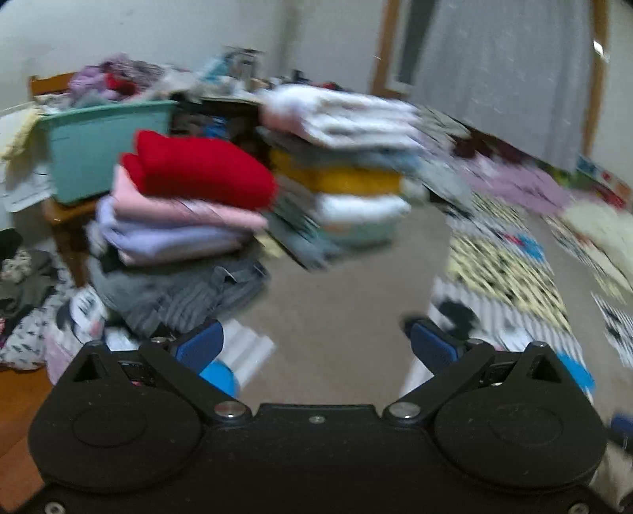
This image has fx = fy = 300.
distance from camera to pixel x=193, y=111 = 102.2 centimeters.
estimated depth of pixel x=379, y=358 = 33.6 centimeters.
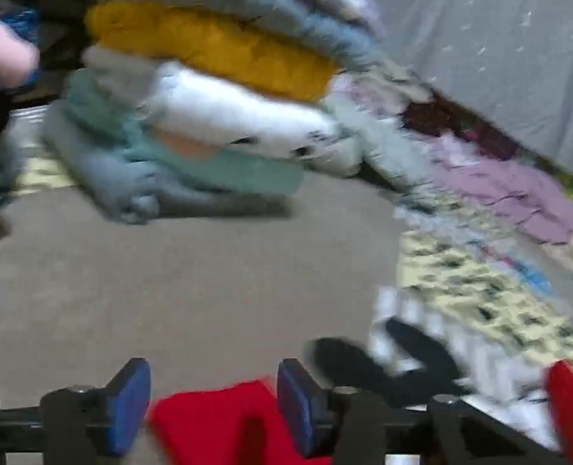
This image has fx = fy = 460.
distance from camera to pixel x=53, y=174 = 34.4 centimeters.
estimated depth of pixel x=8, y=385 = 15.0 centimeters.
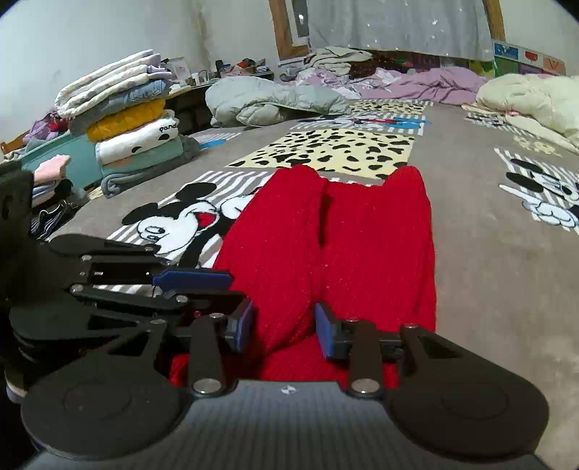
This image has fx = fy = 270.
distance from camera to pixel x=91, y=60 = 108.1 centimeters.
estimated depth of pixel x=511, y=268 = 16.5 centimeters.
